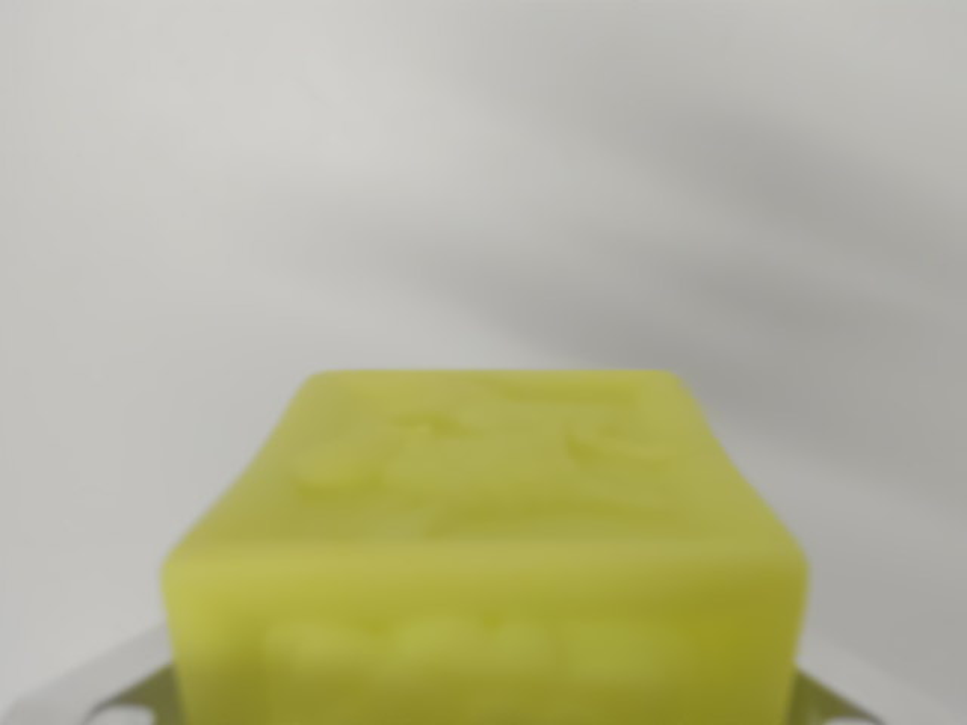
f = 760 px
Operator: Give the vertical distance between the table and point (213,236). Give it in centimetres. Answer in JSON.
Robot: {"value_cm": 0.0}
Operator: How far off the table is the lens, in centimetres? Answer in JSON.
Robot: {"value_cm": 32.9}
